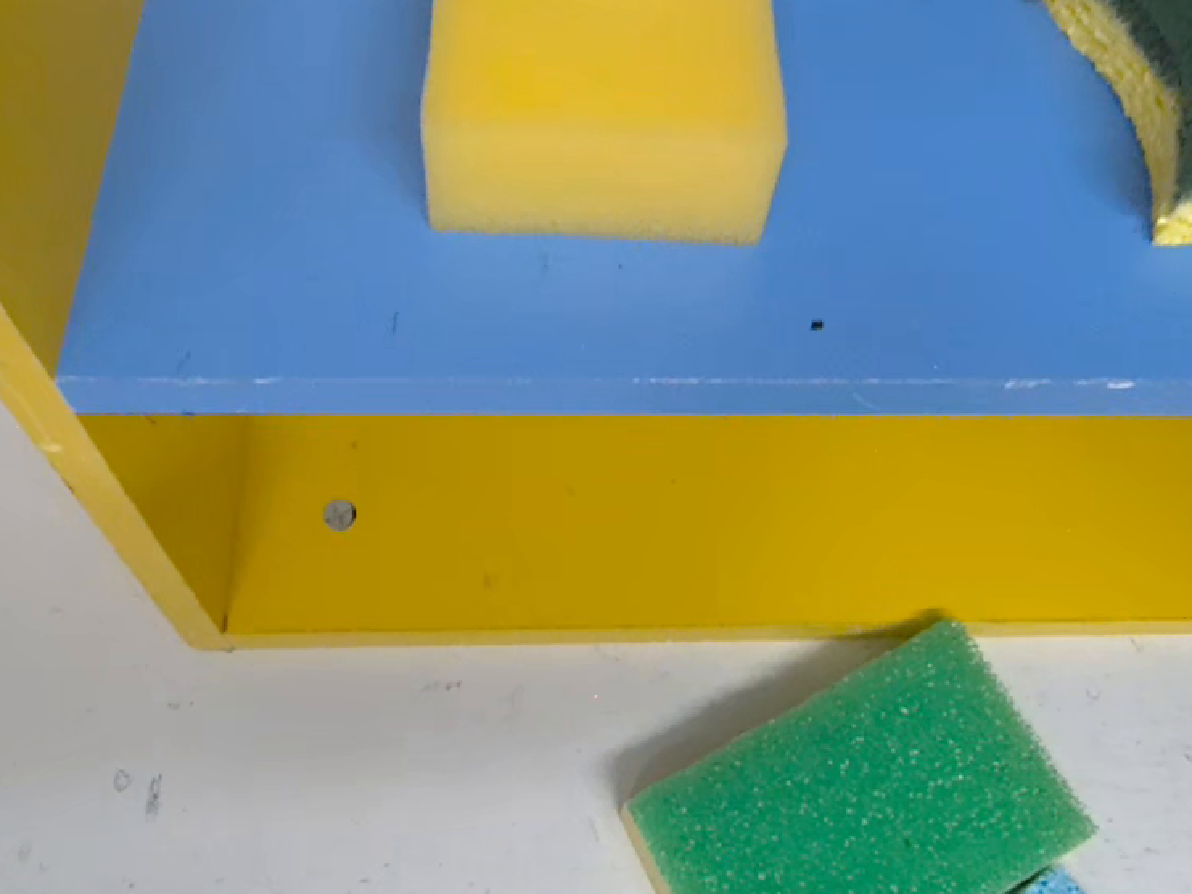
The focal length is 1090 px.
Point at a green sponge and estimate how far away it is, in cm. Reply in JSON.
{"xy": [877, 809], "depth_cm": 30.2}
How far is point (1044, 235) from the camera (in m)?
0.238
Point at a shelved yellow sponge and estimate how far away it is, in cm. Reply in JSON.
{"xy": [599, 92], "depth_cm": 21.0}
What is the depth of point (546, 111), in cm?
20.7
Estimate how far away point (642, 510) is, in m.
0.349
